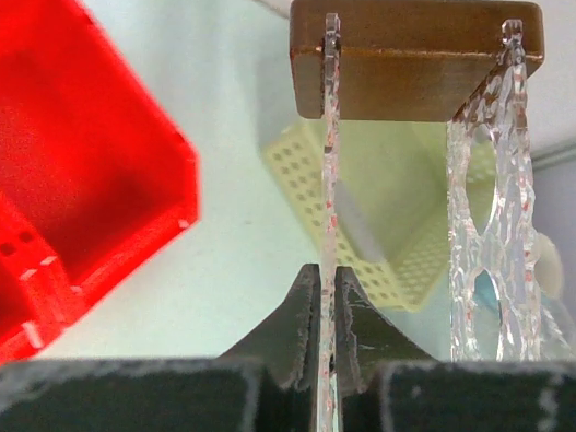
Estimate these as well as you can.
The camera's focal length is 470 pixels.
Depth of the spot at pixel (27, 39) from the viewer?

It's about 33.6 centimeters away.

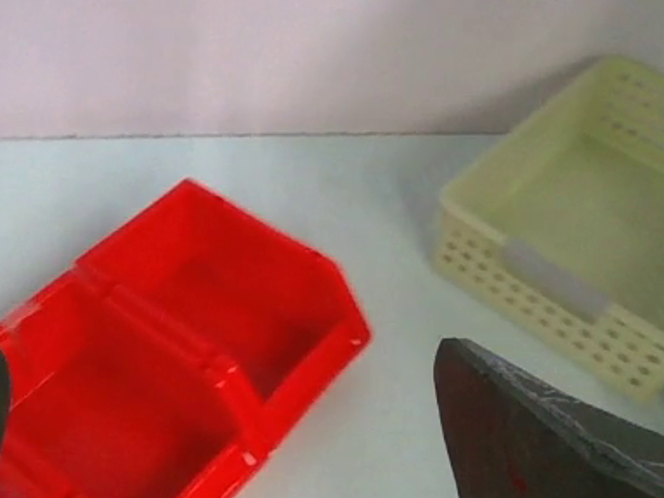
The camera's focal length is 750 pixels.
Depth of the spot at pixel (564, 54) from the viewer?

It's about 74.6 centimeters away.

